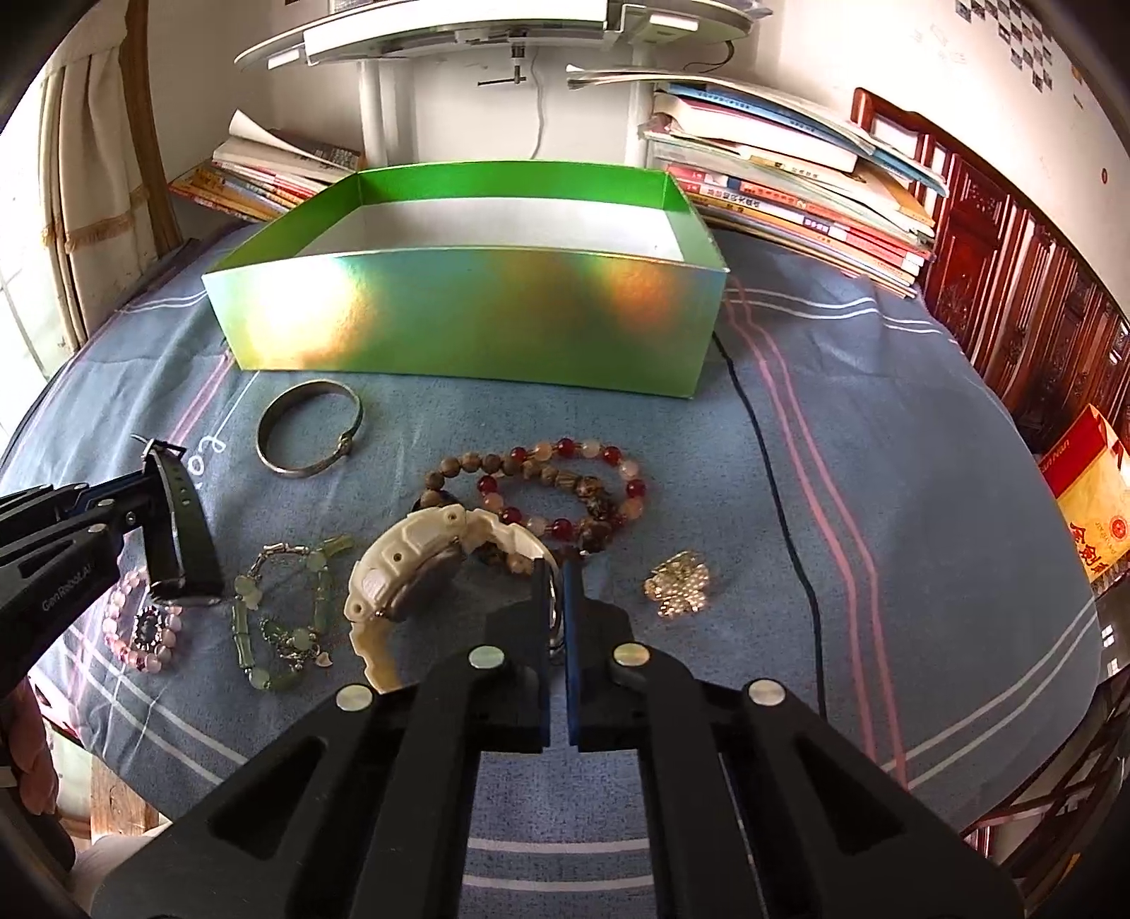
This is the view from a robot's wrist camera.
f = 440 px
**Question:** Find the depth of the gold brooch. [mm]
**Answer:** 138 mm

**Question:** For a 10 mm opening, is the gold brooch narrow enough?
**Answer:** no

